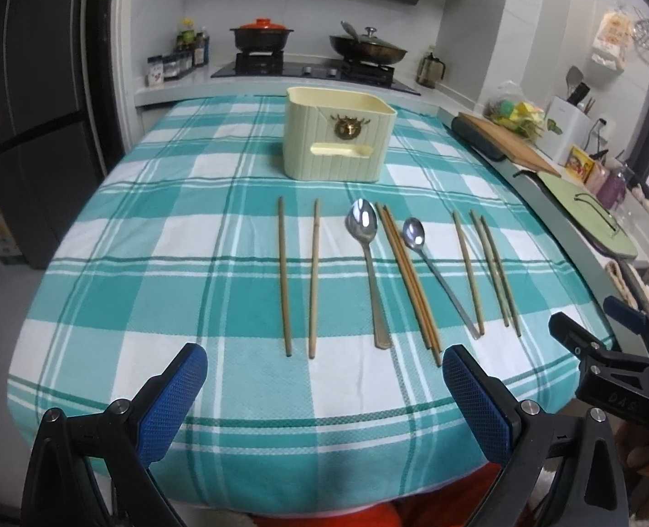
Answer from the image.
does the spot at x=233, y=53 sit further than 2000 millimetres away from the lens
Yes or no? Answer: No.
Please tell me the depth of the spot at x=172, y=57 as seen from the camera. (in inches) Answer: ~26.2 inches.
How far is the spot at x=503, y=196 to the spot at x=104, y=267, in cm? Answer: ~72.4 centimetres.
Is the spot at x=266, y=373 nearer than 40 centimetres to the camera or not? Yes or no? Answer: Yes.
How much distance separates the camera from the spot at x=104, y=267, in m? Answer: ~0.259 metres.
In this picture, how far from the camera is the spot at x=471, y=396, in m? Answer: ~0.082 metres.
